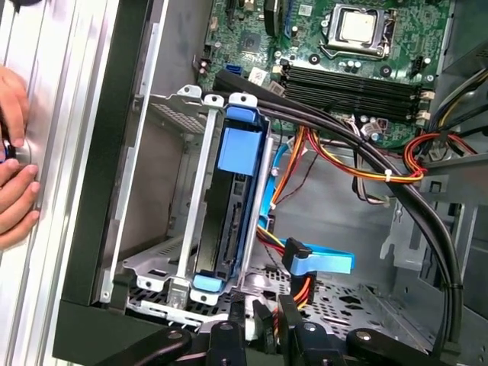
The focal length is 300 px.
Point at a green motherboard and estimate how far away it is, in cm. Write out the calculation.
Position in the image: (238, 41)
Edges: (206, 44), (441, 44)
Size in the image = 441 - 206 = 235 px
True size: about 24.5 cm
Depth = focal length * true size / size in the image = 300 * 24.5 / 235 = 31.3 cm
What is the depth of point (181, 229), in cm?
34.5
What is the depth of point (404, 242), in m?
0.267
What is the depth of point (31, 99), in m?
0.372
